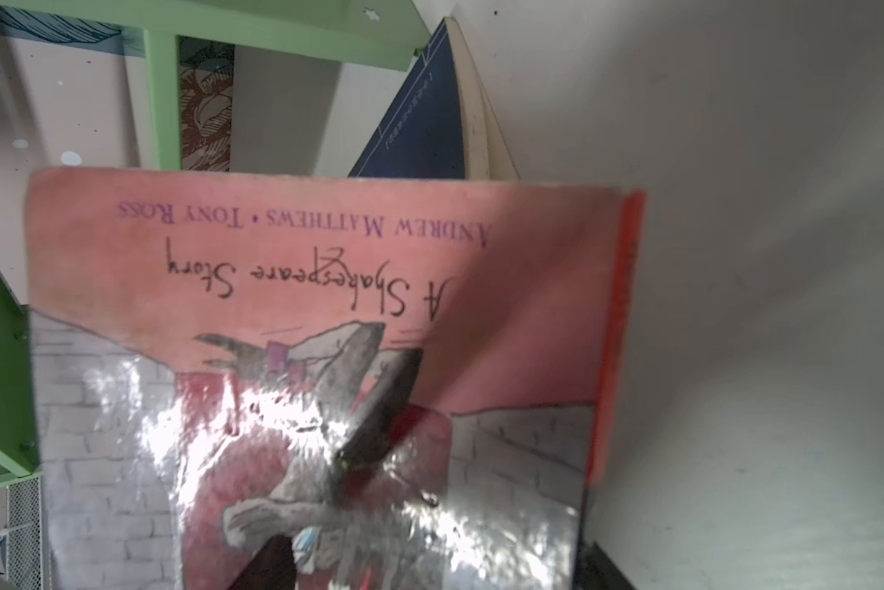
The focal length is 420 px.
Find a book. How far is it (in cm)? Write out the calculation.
Location: (246, 310)
Opposite edges: (40, 427), (597, 445)
Size in pixels = √((597 - 40)² + (445 - 427)²) = 557 px
Physical size ≈ 12.0 cm
Distance = focal length × physical size / size in pixels = 420 × 12.0 / 557 = 9.0 cm
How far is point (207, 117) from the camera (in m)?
0.61
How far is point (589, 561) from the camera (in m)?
0.08
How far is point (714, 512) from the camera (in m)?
0.13
